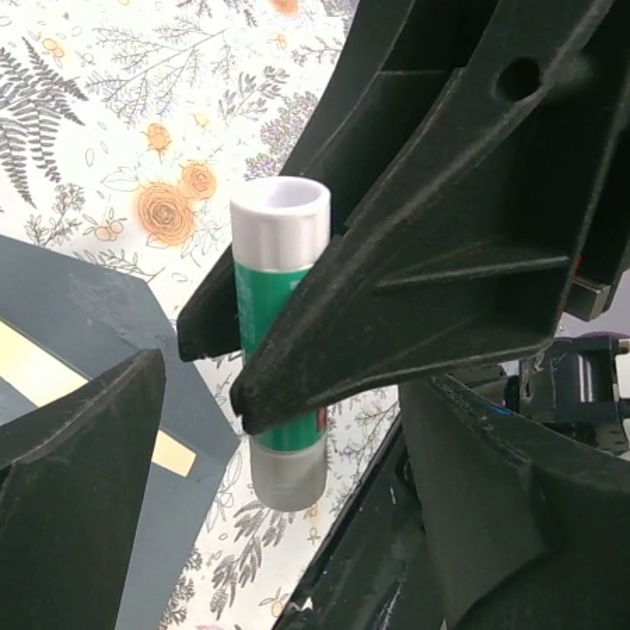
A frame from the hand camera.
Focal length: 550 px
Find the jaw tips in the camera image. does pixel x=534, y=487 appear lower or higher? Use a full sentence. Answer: Pixel x=534, y=487 is lower in the camera image.
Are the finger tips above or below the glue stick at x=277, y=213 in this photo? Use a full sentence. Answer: The finger tips appear below the glue stick at x=277, y=213 in the photo.
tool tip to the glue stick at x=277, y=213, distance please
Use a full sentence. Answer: The gap between the jaw tips and the glue stick at x=277, y=213 is about 0.062 m.
